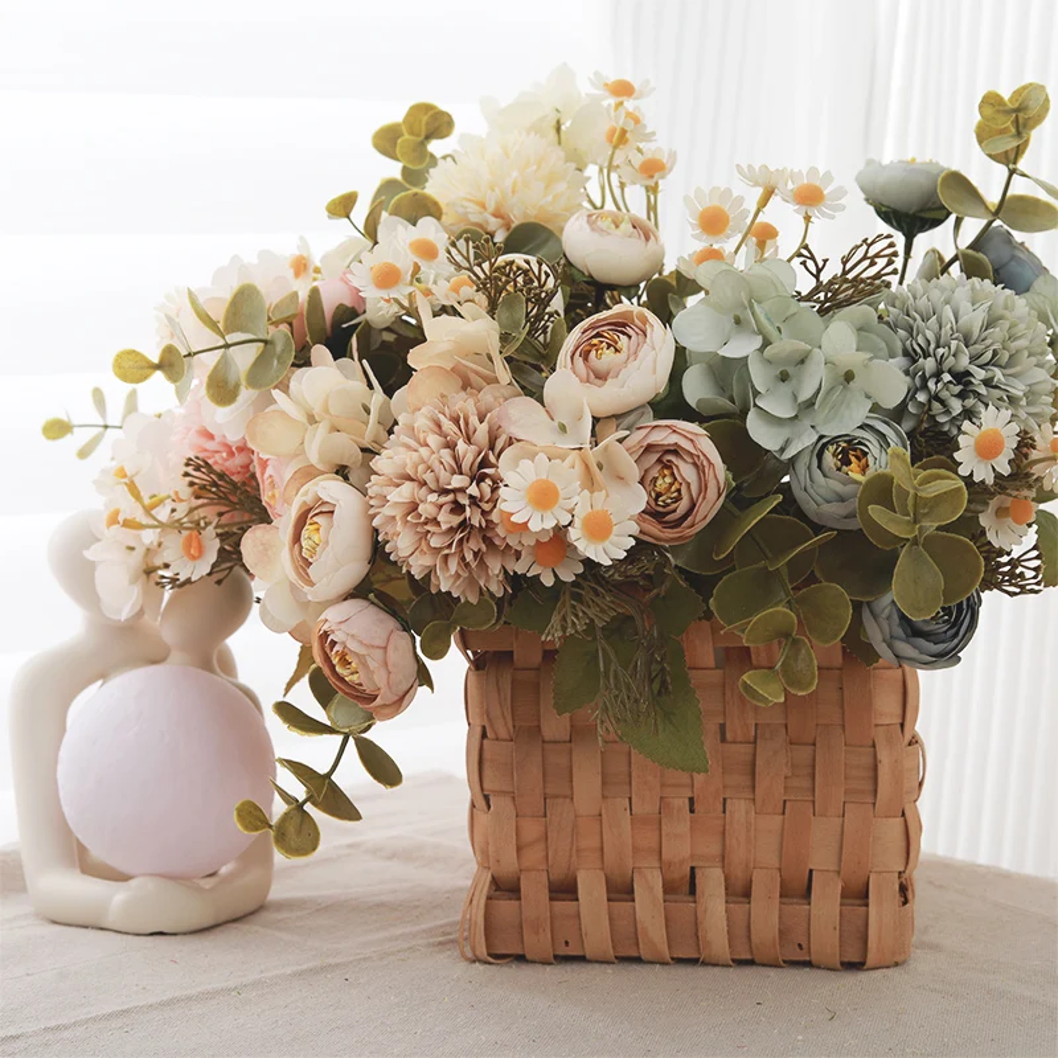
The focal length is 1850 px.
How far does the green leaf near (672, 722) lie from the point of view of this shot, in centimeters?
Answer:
around 58.8 cm
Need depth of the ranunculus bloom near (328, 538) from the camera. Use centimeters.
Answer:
around 55.8 cm
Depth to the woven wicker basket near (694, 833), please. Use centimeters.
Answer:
around 62.0 cm
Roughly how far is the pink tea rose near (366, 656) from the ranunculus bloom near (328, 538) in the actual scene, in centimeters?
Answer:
around 3.8 cm
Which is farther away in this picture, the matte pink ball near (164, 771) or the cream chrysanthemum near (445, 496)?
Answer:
the matte pink ball
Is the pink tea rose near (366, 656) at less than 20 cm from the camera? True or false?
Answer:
false
